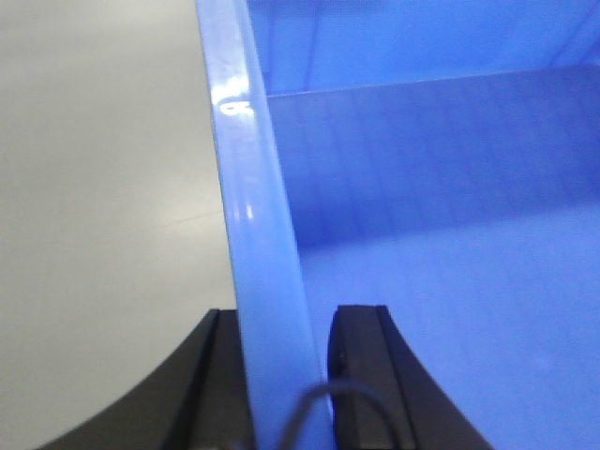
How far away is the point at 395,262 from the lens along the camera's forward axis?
0.935 ft

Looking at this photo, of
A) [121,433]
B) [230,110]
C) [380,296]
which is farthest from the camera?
[380,296]

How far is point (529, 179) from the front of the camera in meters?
0.320

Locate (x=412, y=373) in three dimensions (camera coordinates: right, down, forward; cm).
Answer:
(2.3, 3.2, 8.7)

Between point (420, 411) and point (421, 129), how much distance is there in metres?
0.280

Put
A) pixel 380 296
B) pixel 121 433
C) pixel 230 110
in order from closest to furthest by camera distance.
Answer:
pixel 121 433, pixel 230 110, pixel 380 296

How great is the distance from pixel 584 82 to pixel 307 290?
276mm

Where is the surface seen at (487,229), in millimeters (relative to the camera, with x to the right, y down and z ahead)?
(126, 16, 297)

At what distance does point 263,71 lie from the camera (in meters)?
0.297

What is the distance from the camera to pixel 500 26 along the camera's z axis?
12.06 inches

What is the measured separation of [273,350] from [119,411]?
0.031m

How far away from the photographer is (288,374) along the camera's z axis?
90 millimetres

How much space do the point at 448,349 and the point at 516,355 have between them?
37 mm

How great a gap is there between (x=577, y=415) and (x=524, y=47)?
0.779 feet

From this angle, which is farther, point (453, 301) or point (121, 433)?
point (453, 301)

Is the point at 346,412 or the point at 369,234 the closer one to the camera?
the point at 346,412

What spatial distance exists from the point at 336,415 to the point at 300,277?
3.3 cm

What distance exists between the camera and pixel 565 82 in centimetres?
36.3

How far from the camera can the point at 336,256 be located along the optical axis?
0.284m

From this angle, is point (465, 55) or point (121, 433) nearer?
point (121, 433)

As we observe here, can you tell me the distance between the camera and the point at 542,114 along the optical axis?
34.7 centimetres

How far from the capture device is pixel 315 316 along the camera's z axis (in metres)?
0.269

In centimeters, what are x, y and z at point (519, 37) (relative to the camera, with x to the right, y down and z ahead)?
(15.7, -11.4, 31.8)
